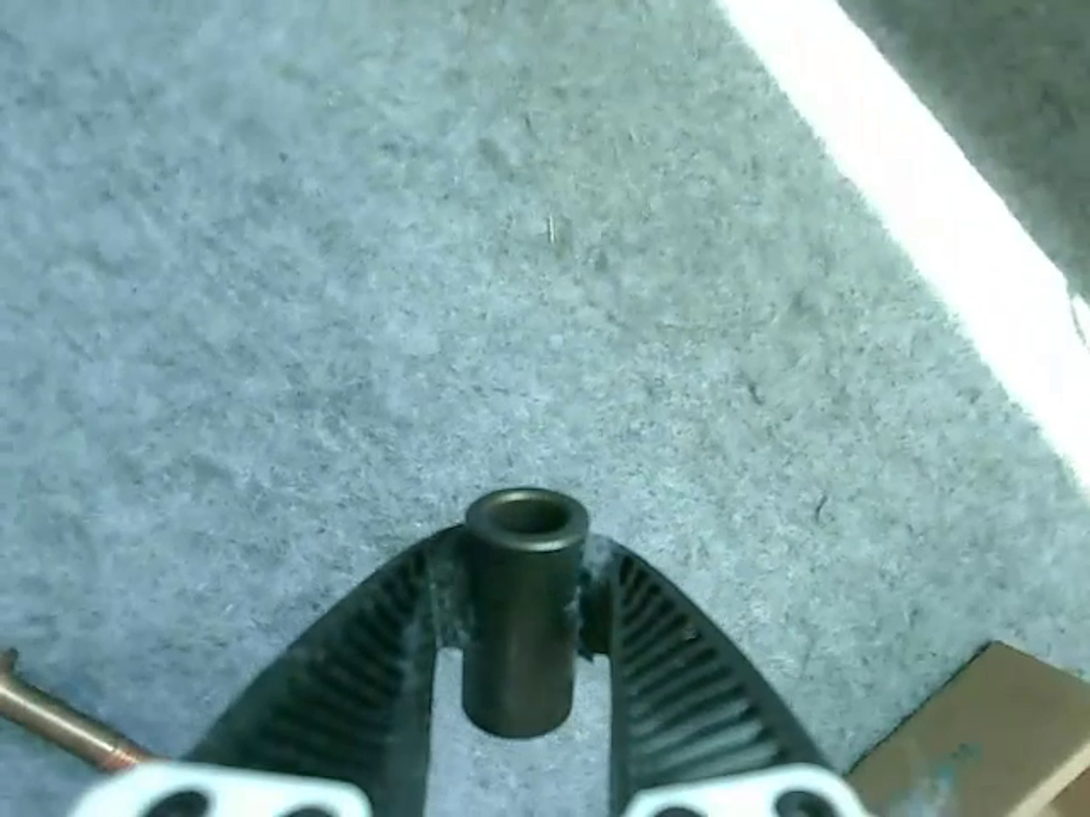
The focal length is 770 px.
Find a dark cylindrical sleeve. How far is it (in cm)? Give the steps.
Location: (525, 615)
Opposite edges: (522, 489), (522, 737)
Apparent size = 737 - 489 = 248 px
Physical size ≈ 3.9 cm
Distance from the camera = focal length · physical size / apparent size = 770 · 3.9 / 248 = 12.1 cm
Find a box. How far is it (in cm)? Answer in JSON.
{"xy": [997, 741], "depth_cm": 21.2}
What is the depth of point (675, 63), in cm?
22.8
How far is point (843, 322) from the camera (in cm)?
23.7
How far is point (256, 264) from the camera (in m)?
0.21
